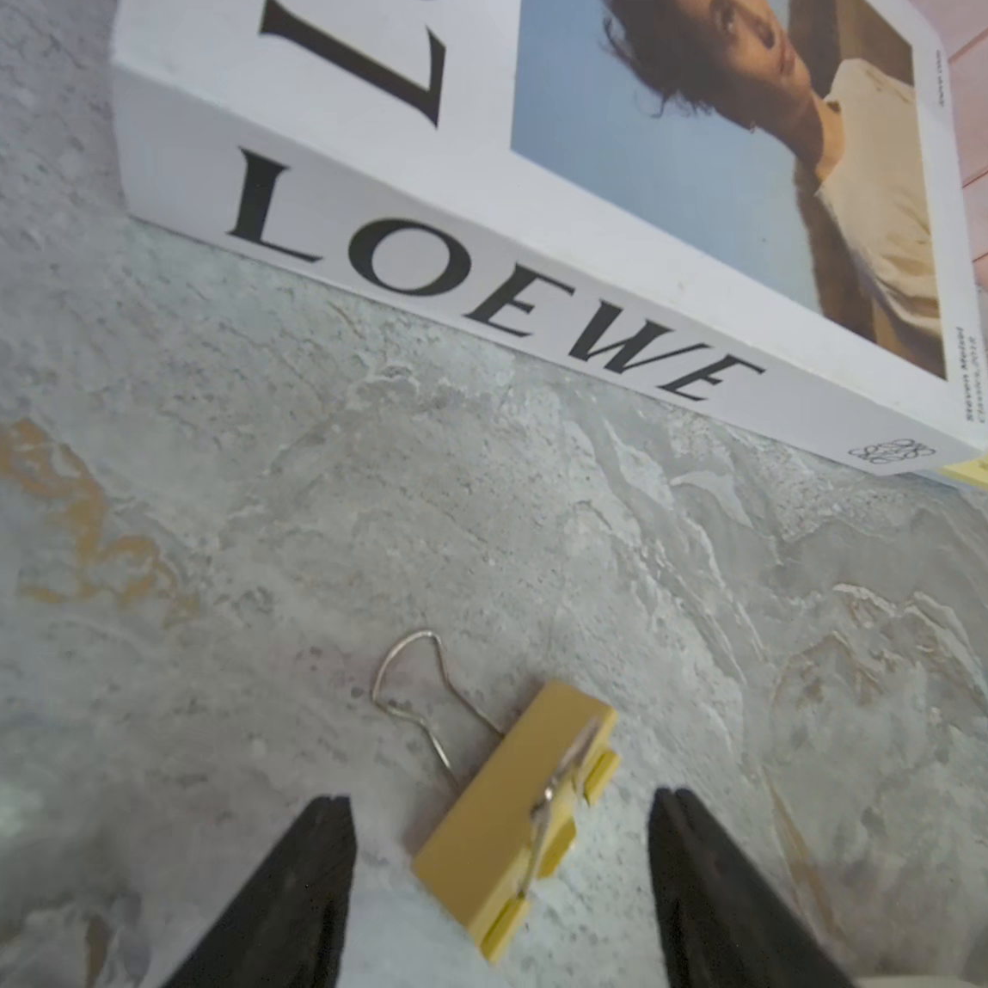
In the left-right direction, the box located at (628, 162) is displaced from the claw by three centimetres right.
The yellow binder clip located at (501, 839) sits twelve centimetres from the camera.
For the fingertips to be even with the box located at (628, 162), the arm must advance nine centimetres.
